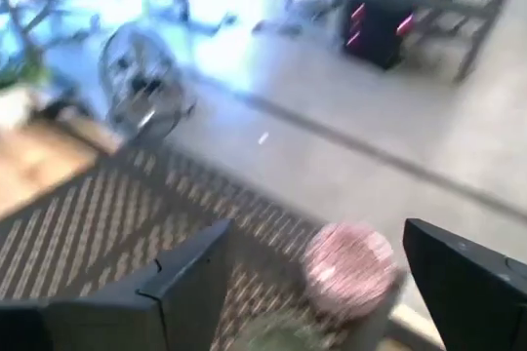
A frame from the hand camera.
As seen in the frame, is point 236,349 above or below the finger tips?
below

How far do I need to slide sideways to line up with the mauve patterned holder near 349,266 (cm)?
right: 2.7 centimeters

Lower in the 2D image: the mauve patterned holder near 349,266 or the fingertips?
the mauve patterned holder near 349,266

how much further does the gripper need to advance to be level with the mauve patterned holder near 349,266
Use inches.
3.4 inches

